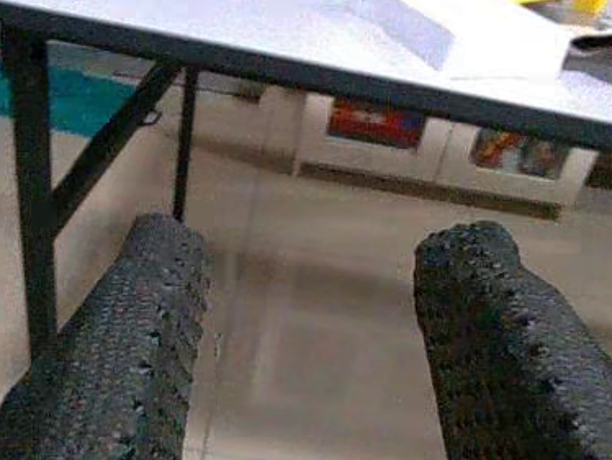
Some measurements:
From where the picture was taken, the spot at pixel x=7, y=23 is about 46.1 centimeters away.
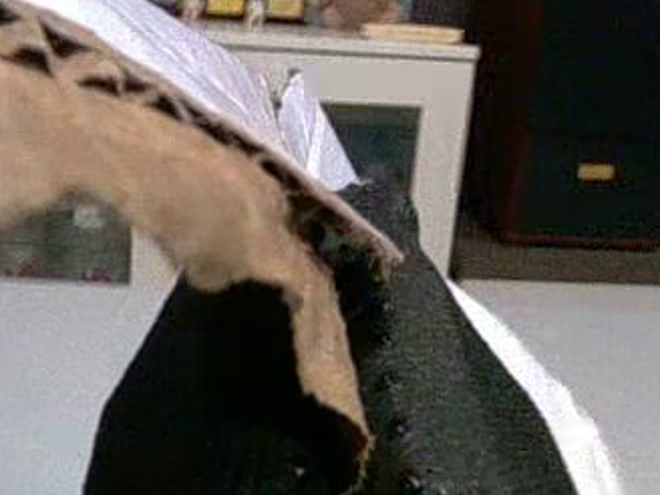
From where the picture was taken, the spot at pixel x=443, y=405 is about 6.5 centimeters away.
